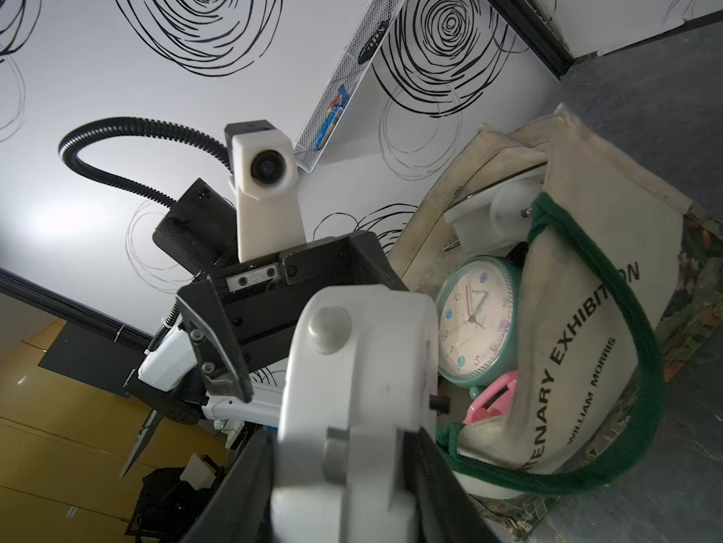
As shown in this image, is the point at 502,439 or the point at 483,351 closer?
the point at 502,439

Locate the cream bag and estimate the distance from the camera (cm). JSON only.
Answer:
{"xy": [581, 329], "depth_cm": 22.7}

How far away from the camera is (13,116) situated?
53.3 centimetres

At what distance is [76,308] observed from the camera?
660mm

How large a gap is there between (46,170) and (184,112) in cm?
30.2

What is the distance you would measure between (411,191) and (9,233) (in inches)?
35.08

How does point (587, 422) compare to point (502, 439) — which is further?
point (587, 422)

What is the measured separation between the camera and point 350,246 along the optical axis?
21.8cm

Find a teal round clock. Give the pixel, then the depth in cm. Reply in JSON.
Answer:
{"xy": [475, 320], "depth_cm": 30.8}

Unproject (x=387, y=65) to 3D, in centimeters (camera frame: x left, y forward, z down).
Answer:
(-5.3, 64.3, -40.3)

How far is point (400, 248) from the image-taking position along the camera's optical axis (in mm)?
404

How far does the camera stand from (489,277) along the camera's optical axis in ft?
1.022

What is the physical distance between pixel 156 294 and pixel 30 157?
343 millimetres

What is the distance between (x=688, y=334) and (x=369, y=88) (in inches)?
24.17

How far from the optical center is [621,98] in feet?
1.669

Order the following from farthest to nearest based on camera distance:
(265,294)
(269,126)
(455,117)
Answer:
(455,117), (265,294), (269,126)

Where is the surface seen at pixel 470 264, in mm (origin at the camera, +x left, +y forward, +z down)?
(-115, 334, -7)

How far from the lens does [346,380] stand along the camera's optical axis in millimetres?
81

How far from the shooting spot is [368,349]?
8.5 cm
